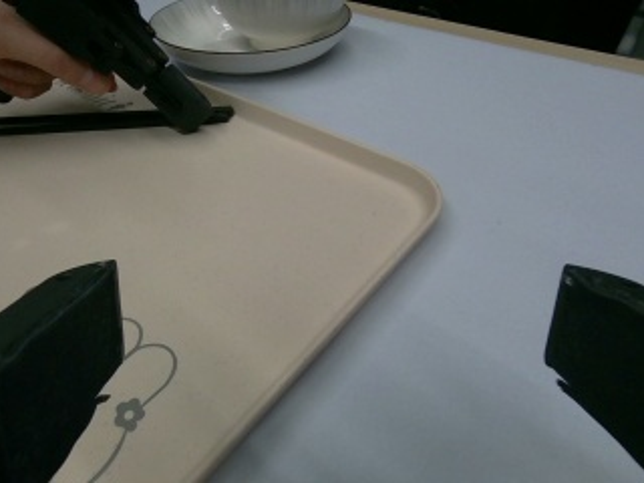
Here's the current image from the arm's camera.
Q1. How far is the spot at [504, 361] from me, looking through this camera? (in m)
A1. Roughly 0.178 m.

Q2. Ranking the spot at [642, 23] and the spot at [296, 325] by distance from the camera, which comes out farther?
A2. The spot at [642, 23].

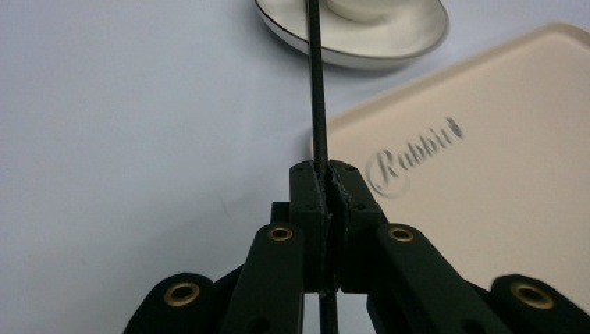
Q3. How far is the spot at [48, 274] from me, looking through this camera? (in m)
A3. Roughly 0.150 m.

Q4. Ranking the spot at [98, 145] and the spot at [301, 41] by distance from the camera, which comes out farther?
A4. The spot at [301, 41].

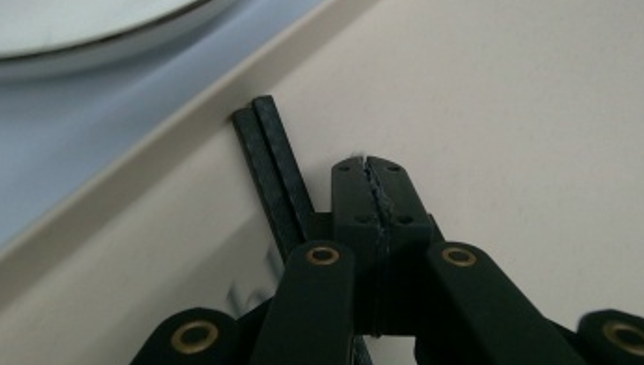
Q5. How far is the spot at [140, 248] from me, looking through this camera? (in m)
A5. Roughly 0.107 m.

Q6. Ranking the spot at [449, 202] and the spot at [58, 321] by distance from the camera, which comes out farther?
A6. The spot at [449, 202].

